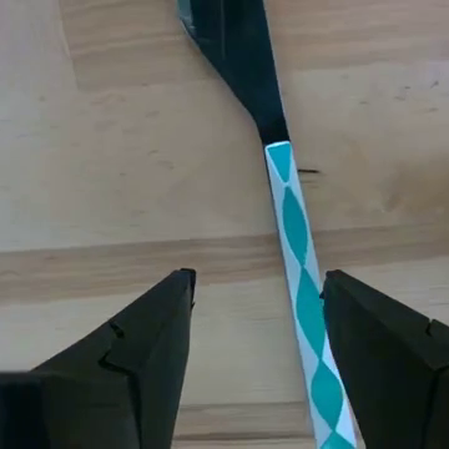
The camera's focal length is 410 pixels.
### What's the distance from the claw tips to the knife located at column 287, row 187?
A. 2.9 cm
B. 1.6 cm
A. 2.9 cm

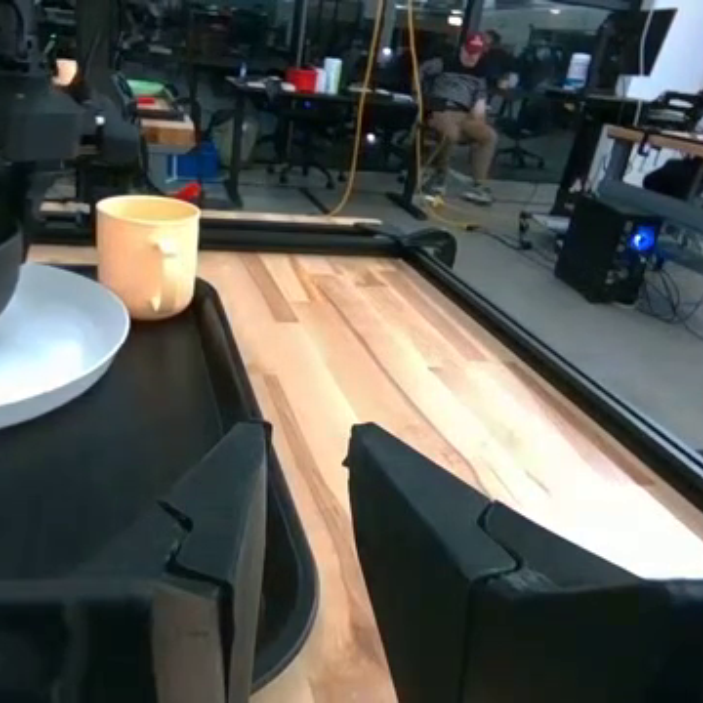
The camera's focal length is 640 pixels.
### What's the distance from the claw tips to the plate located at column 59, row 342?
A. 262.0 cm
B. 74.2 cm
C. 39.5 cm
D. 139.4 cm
C. 39.5 cm

